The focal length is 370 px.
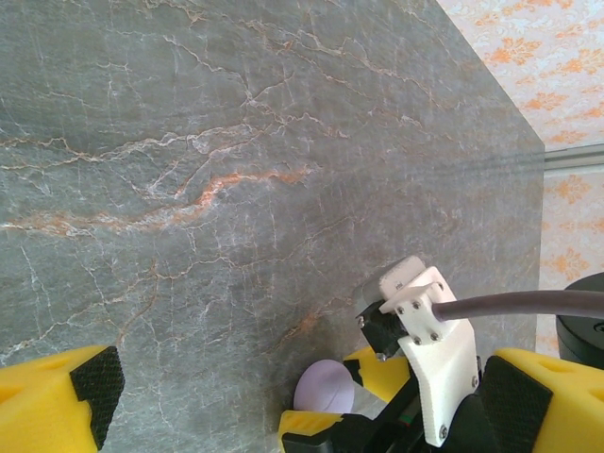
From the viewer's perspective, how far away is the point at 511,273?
545 millimetres

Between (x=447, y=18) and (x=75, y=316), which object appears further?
(x=447, y=18)

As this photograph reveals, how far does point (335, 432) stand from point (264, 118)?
18.2cm

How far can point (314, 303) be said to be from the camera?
26.3cm

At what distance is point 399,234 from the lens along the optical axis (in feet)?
1.11

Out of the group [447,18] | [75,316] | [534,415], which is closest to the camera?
[534,415]

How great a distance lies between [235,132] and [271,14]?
86 mm

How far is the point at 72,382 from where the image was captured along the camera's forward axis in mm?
77

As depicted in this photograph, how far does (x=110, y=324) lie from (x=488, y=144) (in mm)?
490

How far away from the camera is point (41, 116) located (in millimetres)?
154

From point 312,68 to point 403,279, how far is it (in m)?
0.17

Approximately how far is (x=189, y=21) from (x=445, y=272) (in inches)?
13.29

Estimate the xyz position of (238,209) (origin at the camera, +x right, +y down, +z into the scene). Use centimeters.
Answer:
(-3.5, -1.0, 22.0)

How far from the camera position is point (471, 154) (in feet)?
1.48

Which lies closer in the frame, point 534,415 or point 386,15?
point 534,415

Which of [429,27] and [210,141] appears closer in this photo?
[210,141]

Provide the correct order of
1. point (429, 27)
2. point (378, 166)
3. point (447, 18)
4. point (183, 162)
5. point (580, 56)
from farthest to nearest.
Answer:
point (580, 56) → point (447, 18) → point (429, 27) → point (378, 166) → point (183, 162)

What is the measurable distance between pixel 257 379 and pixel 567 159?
0.73 metres

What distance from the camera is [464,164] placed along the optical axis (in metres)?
0.44

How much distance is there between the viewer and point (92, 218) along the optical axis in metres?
0.17

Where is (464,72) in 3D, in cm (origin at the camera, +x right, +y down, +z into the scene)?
(20.0, -18.5, 44.0)

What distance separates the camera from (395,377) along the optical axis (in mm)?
251

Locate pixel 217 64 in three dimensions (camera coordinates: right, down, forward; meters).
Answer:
(-0.046, -0.093, 0.211)
